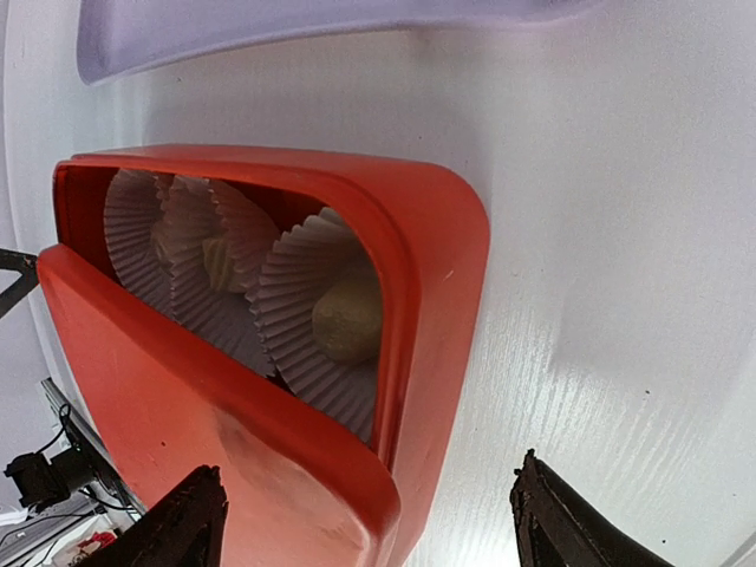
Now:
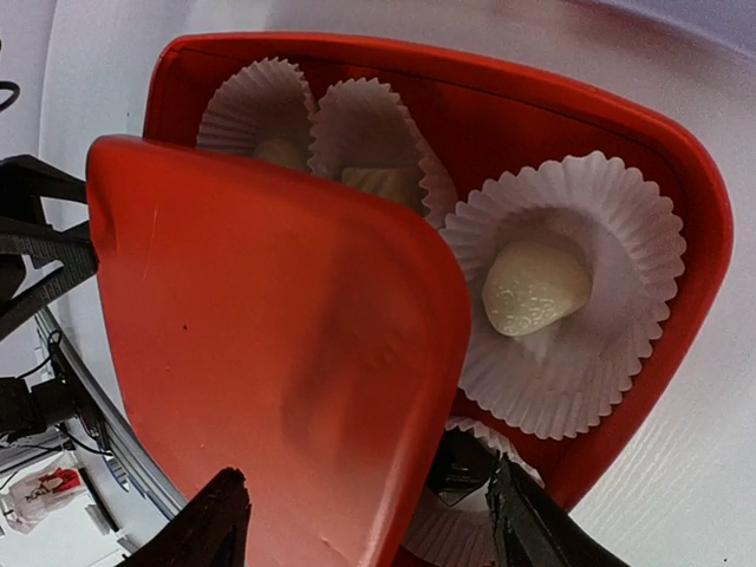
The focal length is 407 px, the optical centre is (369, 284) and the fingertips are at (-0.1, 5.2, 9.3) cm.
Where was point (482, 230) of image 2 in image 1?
[297, 268]
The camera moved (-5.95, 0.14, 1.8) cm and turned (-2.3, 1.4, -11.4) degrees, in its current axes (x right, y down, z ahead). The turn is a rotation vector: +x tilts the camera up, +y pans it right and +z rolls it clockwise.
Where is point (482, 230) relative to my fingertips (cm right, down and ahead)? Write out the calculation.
Match in image 1: (297, 268)
Lens distortion: small
Without the rotation = (297, 268) rotated by (2.3, -1.4, 11.4) degrees = (293, 237)
Shift in x = 293 - 482 = -189 px
Pixels from centre = 293 - 369 = -76 px
Depth = (focal length * move right - pixels from centre * move ahead) / shift = (407 * (-5.95) - (-76) * 1.8) / (-189) = (-2421.65 - (-136.8)) / (-189) = -2284.85 / (-189) = 12.1 cm
Right of the camera = (x - centre x) * depth / focal length = (482 - 369) * 12.1 / 407 = 3.4 cm
Down from the camera = (y - centre y) * depth / focal length = (230 - 284) * 12.1 / 407 = -1.6 cm
From the fingertips = (right, down, depth) - fingertips = (3.4, -1.6, 12.1) - (-0.1, 5.2, 9.3) = (3.5, -6.8, 2.8) cm
Between the fingers? no
